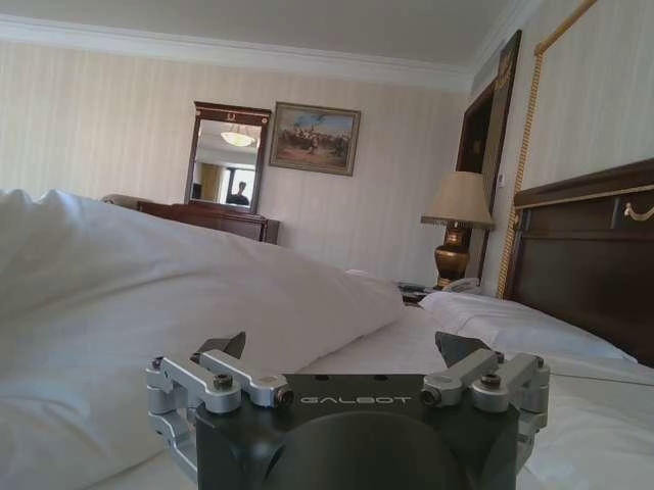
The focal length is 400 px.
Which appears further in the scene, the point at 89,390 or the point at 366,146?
the point at 366,146

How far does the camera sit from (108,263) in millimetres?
565

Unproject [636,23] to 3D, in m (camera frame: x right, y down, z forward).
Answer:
(1.030, -0.732, 1.306)

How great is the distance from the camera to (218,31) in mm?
3561

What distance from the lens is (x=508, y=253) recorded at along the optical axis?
2.070 meters

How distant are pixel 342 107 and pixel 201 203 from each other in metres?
1.602

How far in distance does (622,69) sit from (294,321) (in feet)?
4.640

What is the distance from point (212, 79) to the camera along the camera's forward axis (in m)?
3.799

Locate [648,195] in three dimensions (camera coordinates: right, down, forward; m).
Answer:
(0.864, -0.137, 1.050)

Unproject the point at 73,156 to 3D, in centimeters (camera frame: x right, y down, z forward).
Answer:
(-247.0, -90.1, 394.9)

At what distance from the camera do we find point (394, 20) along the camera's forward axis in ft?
9.781

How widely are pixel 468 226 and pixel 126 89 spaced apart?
3.469 meters

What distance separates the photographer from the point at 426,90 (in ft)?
11.868

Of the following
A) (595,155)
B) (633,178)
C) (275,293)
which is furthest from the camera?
(595,155)

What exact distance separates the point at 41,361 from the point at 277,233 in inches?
131.79

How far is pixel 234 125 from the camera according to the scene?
12.296ft

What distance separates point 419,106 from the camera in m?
3.629

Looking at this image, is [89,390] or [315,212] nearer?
[89,390]

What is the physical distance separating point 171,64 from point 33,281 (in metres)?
3.921

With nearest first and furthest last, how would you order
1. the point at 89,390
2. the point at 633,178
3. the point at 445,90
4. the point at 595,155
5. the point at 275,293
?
the point at 89,390 → the point at 275,293 → the point at 633,178 → the point at 595,155 → the point at 445,90

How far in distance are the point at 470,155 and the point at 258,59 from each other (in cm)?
214.3

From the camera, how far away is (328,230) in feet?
12.312
